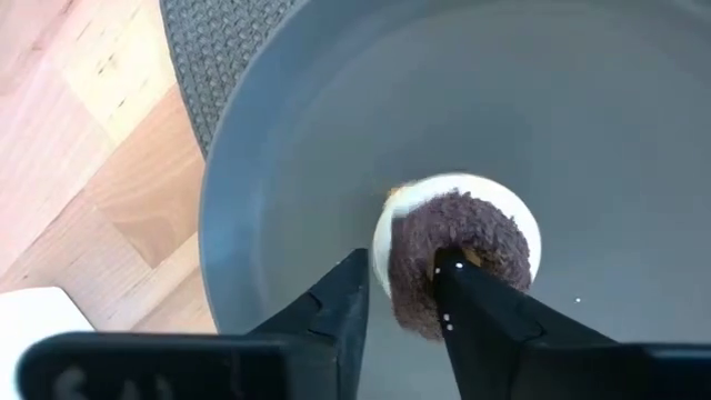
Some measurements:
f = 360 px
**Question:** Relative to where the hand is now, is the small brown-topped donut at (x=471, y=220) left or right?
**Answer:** right

